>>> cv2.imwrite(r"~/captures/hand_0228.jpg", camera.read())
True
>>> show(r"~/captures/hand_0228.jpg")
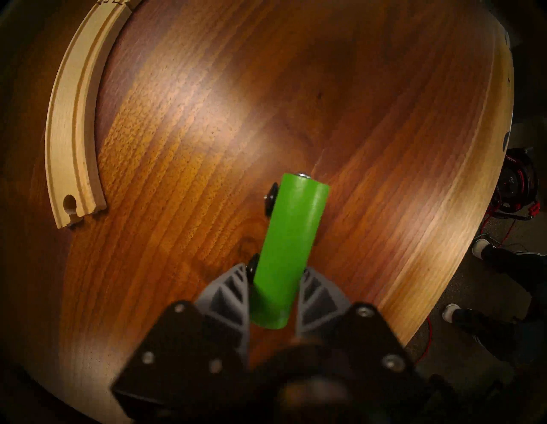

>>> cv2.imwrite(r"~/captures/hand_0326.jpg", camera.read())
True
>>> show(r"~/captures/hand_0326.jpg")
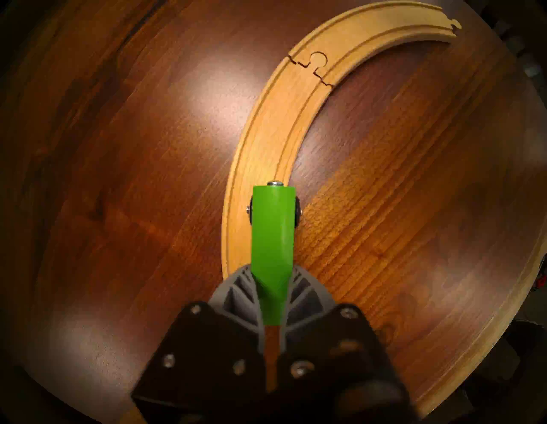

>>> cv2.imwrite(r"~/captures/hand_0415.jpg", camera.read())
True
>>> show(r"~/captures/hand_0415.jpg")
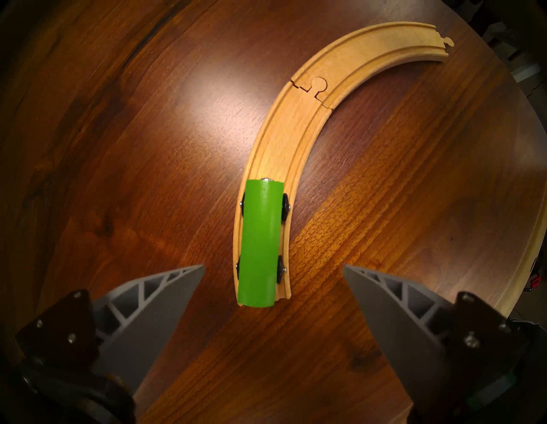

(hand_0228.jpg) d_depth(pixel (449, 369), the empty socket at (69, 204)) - 36 inches
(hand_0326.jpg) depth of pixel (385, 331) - 6 inches
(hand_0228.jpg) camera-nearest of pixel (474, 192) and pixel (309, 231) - pixel (309, 231)
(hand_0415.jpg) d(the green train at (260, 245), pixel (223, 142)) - 3 inches
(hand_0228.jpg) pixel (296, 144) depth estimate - 5 inches
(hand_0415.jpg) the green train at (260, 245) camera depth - 5 inches
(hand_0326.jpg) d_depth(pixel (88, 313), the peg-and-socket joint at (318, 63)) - 1 inch
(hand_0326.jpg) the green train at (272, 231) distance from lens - 4 inches
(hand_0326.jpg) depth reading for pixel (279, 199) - 4 inches
